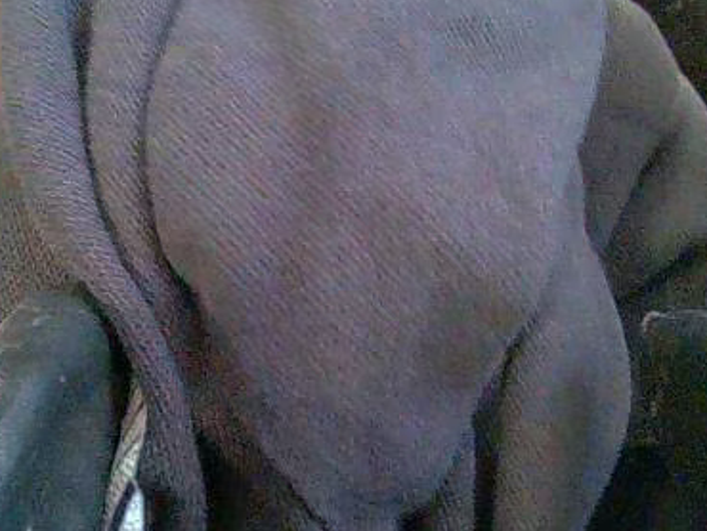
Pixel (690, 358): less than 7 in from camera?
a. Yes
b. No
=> a
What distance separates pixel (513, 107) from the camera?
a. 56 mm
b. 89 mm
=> b
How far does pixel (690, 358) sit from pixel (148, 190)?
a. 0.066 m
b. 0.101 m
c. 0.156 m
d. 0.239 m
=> a
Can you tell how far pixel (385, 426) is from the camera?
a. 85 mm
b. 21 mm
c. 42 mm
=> a
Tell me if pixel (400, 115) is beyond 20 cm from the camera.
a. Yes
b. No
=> b
